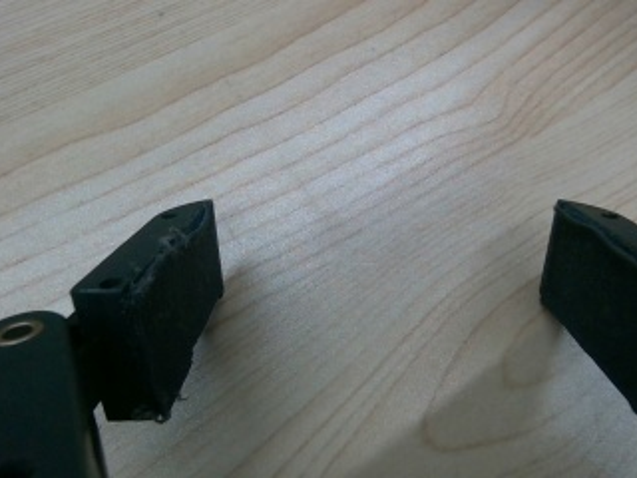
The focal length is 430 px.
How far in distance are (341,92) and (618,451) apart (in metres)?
0.110

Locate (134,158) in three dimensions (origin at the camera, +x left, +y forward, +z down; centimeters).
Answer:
(4.9, 11.9, -2.2)

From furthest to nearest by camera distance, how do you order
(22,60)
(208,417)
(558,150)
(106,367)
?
(22,60) → (558,150) → (208,417) → (106,367)

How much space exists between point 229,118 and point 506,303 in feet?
0.289

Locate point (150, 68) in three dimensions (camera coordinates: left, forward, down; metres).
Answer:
(0.050, 0.133, -0.051)

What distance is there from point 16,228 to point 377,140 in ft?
0.310

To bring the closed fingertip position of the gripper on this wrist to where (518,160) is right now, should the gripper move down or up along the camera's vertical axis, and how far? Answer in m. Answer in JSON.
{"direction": "up", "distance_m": 0.028}

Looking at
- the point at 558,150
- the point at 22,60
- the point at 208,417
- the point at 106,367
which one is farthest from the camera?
the point at 22,60

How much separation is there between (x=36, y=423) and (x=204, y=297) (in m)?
0.038

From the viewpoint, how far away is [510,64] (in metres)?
0.127

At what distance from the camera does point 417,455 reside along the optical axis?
0.279ft

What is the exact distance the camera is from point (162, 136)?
122 mm

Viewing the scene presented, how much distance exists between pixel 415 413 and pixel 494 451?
0.017 meters

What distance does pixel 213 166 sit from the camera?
0.117 m

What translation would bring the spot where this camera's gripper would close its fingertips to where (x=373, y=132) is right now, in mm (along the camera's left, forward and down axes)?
(4, 7, -36)

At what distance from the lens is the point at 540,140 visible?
115 millimetres

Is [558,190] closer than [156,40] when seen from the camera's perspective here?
Yes

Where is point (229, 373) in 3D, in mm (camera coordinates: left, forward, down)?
(19, 94, 29)

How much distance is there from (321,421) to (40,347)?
0.173 ft

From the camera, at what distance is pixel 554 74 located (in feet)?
0.408

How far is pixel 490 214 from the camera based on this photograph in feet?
0.349

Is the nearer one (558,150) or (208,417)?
(208,417)

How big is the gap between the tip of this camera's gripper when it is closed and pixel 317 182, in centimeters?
2.9

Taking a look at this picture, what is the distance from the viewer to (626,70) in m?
0.124

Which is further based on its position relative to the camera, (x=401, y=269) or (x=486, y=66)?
(x=486, y=66)

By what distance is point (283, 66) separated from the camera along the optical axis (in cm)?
13.1

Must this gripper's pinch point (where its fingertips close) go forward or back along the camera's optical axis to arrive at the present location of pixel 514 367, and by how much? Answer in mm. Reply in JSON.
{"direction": "back", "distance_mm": 21}
